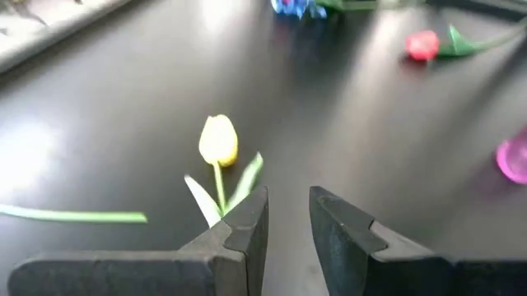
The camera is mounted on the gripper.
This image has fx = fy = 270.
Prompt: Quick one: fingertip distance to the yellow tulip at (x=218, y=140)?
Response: The fingertips are 17.0 cm from the yellow tulip at (x=218, y=140).

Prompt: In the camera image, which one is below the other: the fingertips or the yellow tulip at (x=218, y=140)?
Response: The fingertips appear below the yellow tulip at (x=218, y=140) in the camera image.

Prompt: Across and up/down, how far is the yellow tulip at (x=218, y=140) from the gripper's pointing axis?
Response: In gripper coordinates, pointing the fingers straight at the yellow tulip at (x=218, y=140) calls for a shift of 5.8 cm to the left and 2.6 cm down.

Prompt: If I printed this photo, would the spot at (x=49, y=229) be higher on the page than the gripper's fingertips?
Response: No.

